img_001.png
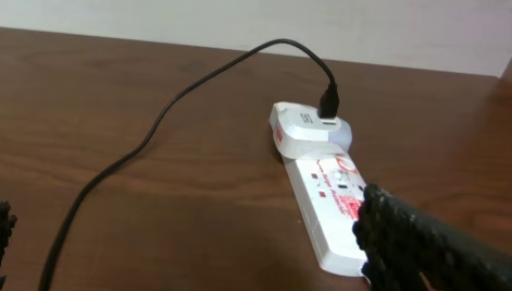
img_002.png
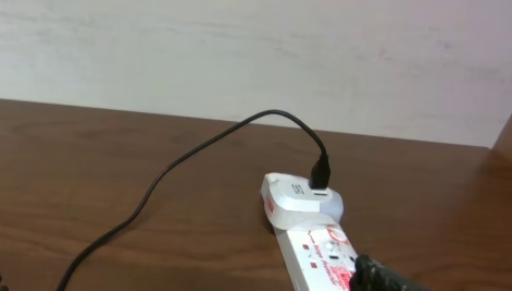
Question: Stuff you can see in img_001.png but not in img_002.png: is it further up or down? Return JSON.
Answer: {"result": "down"}

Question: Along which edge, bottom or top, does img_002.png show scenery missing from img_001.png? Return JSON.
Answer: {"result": "top"}

